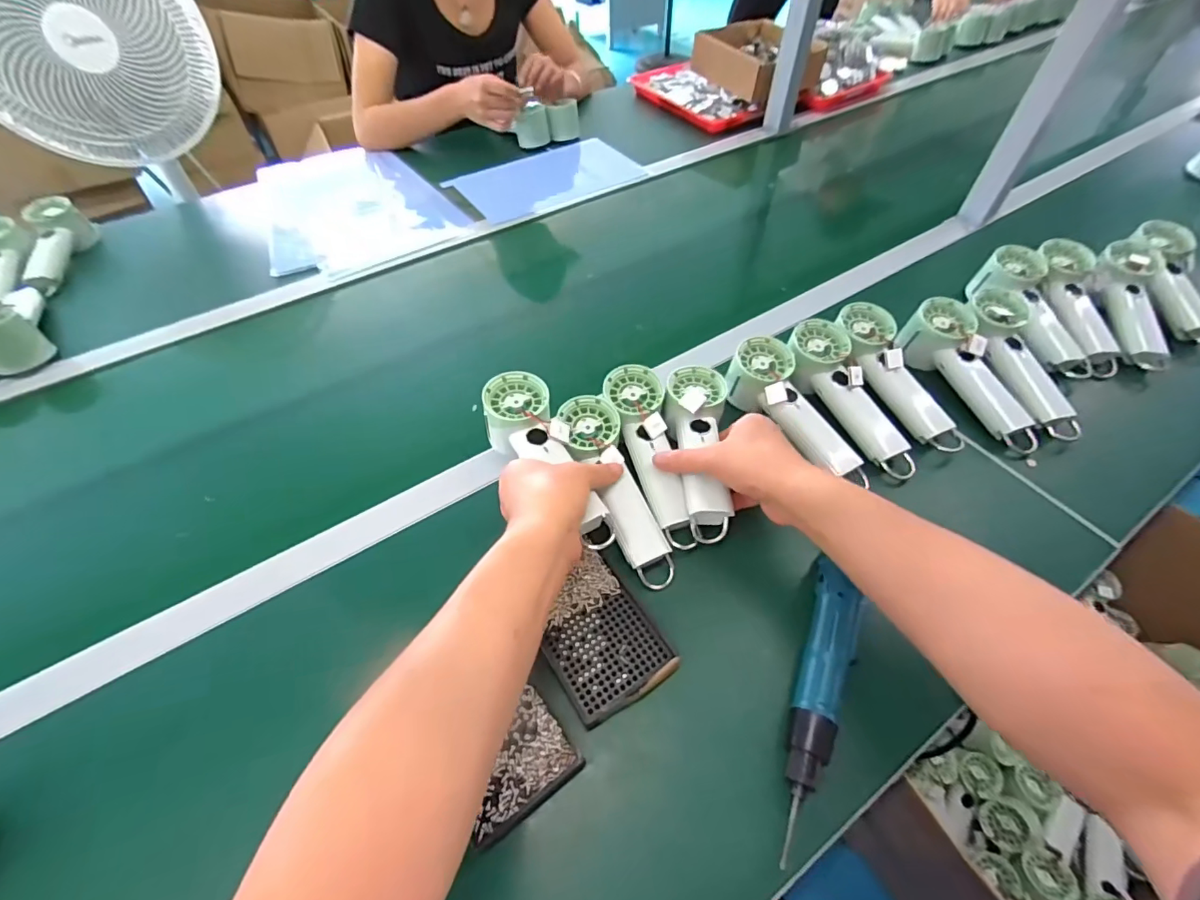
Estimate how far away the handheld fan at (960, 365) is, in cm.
57.0
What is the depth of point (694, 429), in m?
0.48
